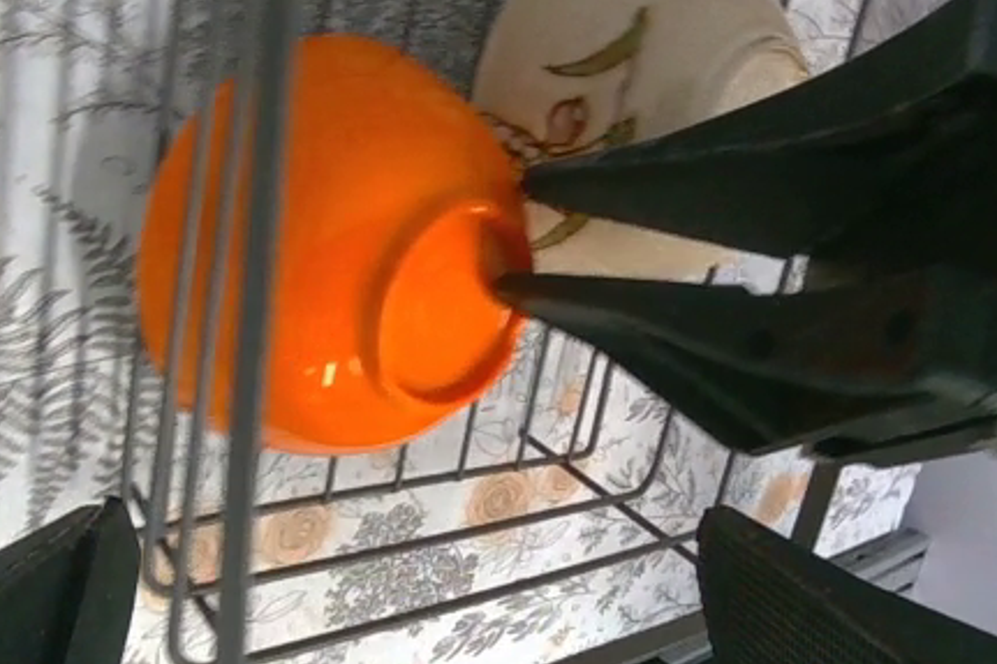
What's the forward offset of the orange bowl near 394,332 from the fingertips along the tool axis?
80 millimetres

